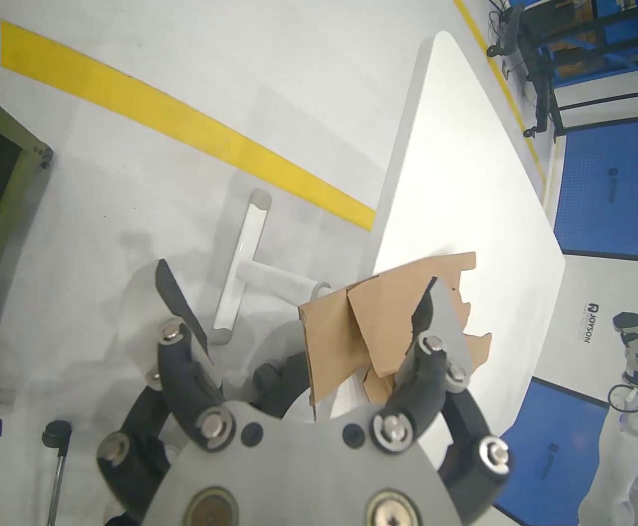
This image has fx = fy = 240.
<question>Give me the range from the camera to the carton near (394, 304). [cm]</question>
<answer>20.8</answer>
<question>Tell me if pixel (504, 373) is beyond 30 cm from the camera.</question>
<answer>yes</answer>
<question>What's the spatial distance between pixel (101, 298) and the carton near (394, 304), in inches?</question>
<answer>27.2</answer>
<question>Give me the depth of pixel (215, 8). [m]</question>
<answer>0.615</answer>
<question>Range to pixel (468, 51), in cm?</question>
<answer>135.2</answer>
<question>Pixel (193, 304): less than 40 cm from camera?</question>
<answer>no</answer>
